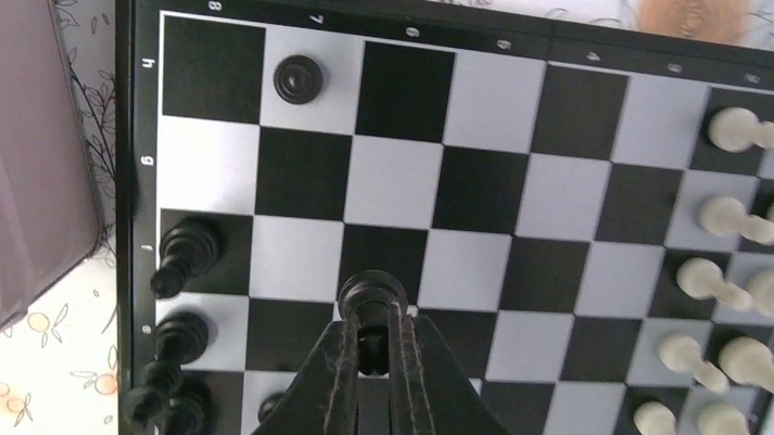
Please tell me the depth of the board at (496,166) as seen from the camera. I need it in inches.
6.6

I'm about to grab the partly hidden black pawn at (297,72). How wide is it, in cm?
1.5

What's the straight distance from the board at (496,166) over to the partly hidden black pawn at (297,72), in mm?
77

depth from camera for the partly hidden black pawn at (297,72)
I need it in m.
0.146

